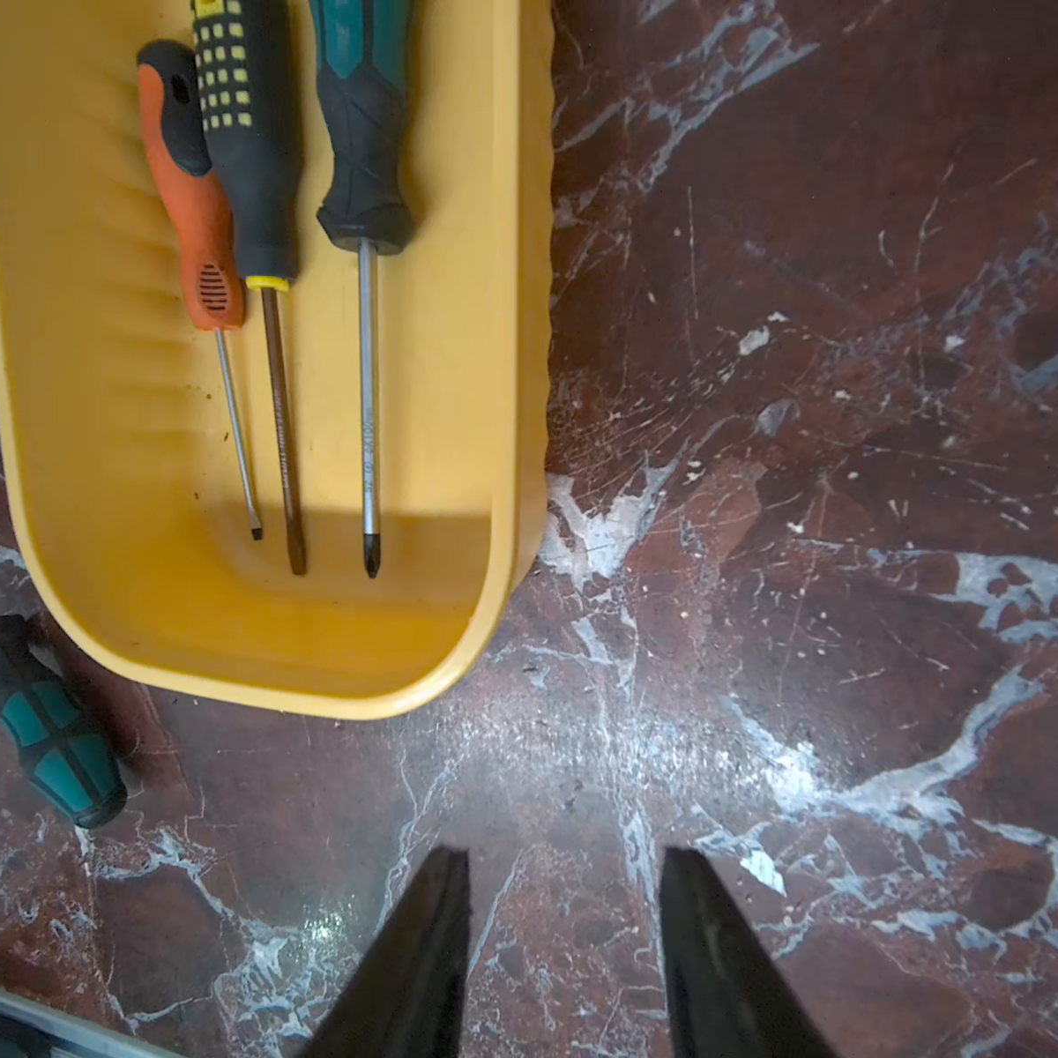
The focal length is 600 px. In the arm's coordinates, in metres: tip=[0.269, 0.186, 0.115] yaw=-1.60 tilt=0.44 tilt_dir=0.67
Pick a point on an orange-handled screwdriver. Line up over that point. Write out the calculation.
Orange-handled screwdriver: at (193, 201)
Where the gripper would land: (660, 649)
Offset right in the image ≈ -0.155 m
Offset up in the image ≈ 0.139 m
Image right, in the arm's axes = (cos(yaw), sin(yaw)) = (cos(-1.60), sin(-1.60)) = (-0.029, -1.000)
Image up, in the arm's axes = (-sin(yaw), cos(yaw)) = (1.000, -0.029)
Move = offset right · image right + offset up · image up = -0.155 · (-0.029, -1.000) + 0.139 · (1.000, -0.029) = (0.143, 0.151) m
Goal = tip + move = (0.269, 0.186) + (0.143, 0.151) = (0.412, 0.337) m
Distance to move = √(0.143² + 0.151²) = 0.208 m
Lined up before moving (within 0.02 m)? 0.208 ≥ 0.02, so no
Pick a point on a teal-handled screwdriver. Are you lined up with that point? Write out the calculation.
Teal-handled screwdriver: at (362, 138)
Where the gripper would land: (660, 649)
Offset right in the image ≈ -0.085 m
Offset up in the image ≈ 0.145 m
Image right, in the arm's axes = (cos(yaw), sin(yaw)) = (cos(-1.60), sin(-1.60)) = (-0.029, -1.000)
Image up, in the arm's axes = (-sin(yaw), cos(yaw)) = (1.000, -0.029)
Move = offset right · image right + offset up · image up = -0.085 · (-0.029, -1.000) + 0.145 · (1.000, -0.029) = (0.147, 0.081) m
Goal = tip + move = (0.269, 0.186) + (0.147, 0.081) = (0.416, 0.267) m
Distance to move = √(0.147² + 0.081²) = 0.168 m
Lined up (within 0.02 m)? 0.168 ≥ 0.02, so no
